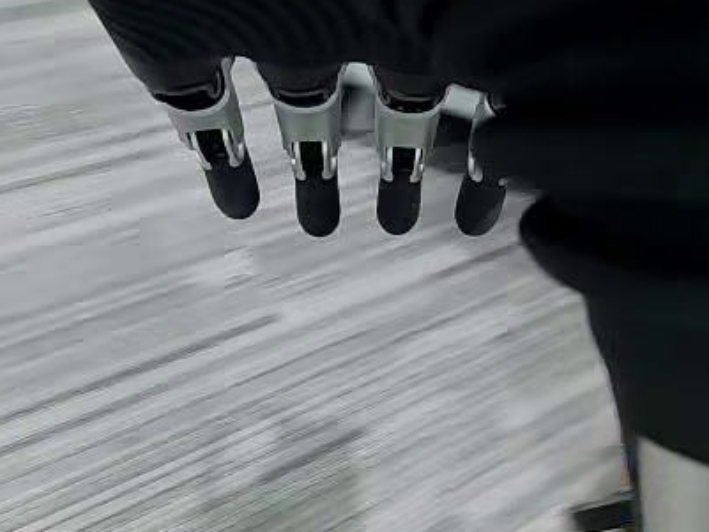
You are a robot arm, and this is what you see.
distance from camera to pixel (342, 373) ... 26 inches.
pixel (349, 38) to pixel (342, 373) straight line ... 24 inches.
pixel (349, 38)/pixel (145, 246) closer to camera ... Pixel (349, 38).
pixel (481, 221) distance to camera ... 7 inches.
